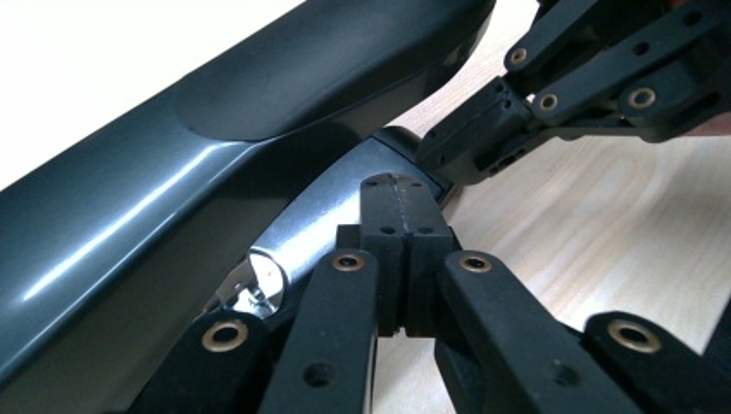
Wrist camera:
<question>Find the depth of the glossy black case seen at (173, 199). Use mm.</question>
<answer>66</answer>
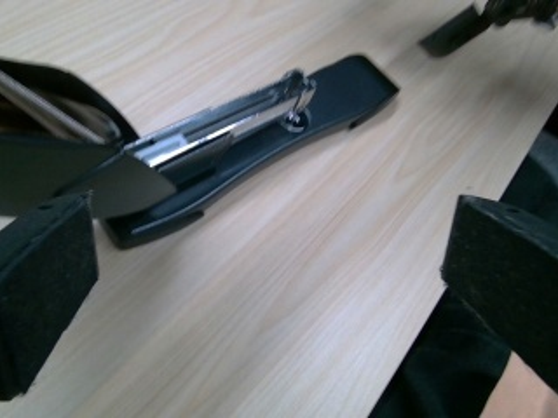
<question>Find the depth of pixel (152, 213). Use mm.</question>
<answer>196</answer>
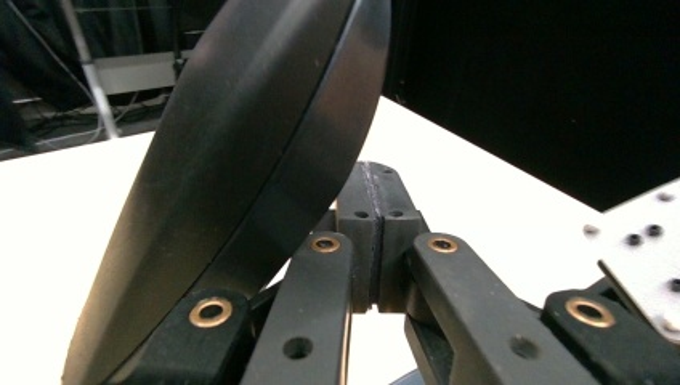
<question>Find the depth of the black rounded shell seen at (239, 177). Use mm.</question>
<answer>65</answer>
